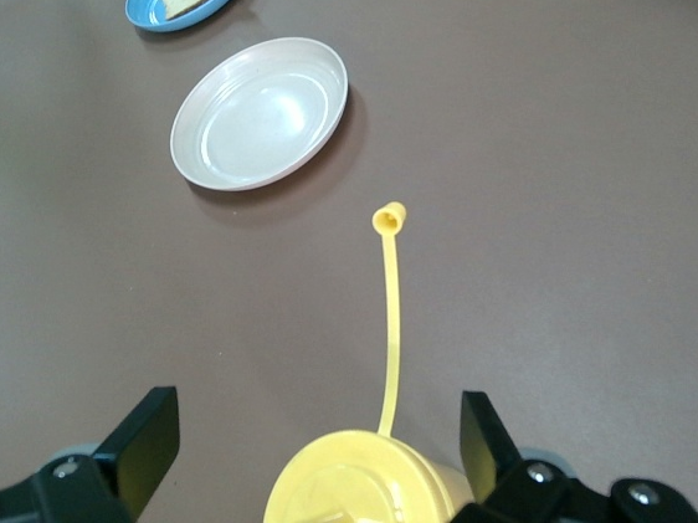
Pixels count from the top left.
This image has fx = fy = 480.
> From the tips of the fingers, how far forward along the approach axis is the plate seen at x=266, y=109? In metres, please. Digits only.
0.364
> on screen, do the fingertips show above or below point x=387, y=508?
Above.
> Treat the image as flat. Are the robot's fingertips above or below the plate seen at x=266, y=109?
Below.
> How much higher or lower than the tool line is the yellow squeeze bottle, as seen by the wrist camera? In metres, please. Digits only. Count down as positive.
+0.017
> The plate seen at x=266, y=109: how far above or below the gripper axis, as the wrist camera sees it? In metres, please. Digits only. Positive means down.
-0.142
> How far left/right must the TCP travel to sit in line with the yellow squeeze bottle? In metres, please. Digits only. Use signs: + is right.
+0.011
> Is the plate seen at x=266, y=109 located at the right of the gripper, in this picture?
No.
